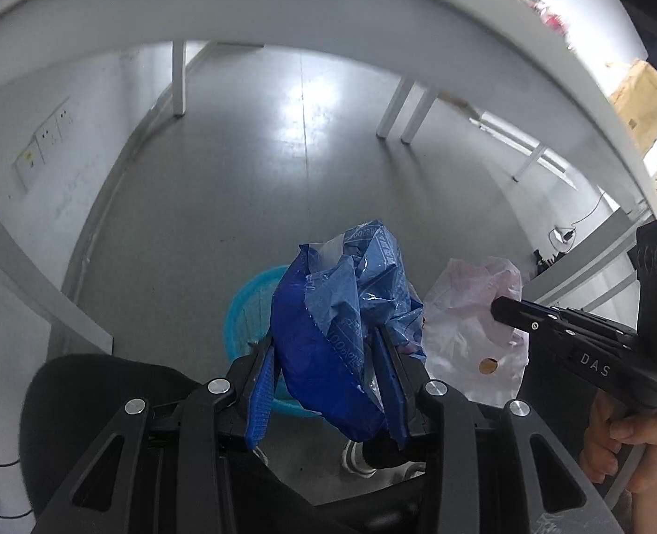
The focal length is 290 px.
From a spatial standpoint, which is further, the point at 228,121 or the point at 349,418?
the point at 228,121

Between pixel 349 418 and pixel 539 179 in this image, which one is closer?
pixel 349 418

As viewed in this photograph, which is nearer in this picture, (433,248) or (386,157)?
(433,248)

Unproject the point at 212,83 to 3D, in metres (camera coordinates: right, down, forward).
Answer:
(-0.646, -1.022, 1.269)

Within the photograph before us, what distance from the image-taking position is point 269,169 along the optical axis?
0.99m

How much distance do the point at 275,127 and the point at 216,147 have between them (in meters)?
0.30

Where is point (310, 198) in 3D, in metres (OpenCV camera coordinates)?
(-0.063, -0.234, 0.965)

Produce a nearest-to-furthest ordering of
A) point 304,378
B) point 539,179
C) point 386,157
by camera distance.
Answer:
point 304,378 < point 386,157 < point 539,179

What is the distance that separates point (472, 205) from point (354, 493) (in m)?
1.29

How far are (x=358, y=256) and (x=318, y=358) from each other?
0.05m

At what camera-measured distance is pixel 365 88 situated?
171.3cm

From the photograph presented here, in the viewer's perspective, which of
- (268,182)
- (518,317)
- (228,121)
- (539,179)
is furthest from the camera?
(539,179)

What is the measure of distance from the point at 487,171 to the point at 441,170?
0.50 metres

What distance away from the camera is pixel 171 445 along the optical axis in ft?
0.20

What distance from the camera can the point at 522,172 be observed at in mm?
1603

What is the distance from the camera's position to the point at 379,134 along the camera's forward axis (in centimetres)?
132.5

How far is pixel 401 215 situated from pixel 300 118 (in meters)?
0.70

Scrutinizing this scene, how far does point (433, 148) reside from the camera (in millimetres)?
1467

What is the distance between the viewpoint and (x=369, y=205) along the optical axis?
103.1cm

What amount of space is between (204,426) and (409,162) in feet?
4.64

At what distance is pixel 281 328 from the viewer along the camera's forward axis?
104 millimetres

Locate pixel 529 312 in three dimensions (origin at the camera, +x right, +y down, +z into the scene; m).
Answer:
(0.154, 0.035, 0.179)

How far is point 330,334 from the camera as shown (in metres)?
0.10
